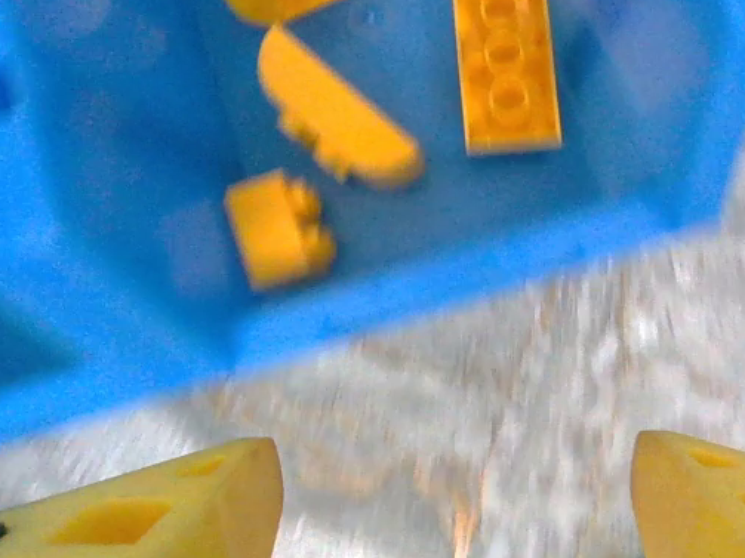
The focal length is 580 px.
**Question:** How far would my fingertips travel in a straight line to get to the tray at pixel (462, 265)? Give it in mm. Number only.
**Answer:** 74

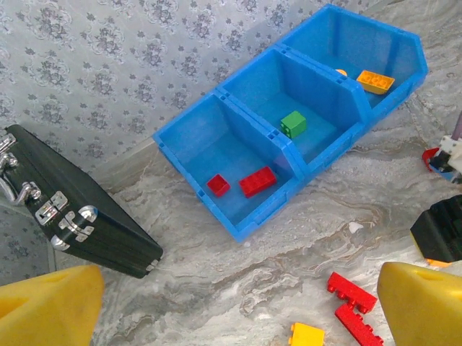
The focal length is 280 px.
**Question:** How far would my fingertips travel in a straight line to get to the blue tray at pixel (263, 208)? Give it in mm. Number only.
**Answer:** 366

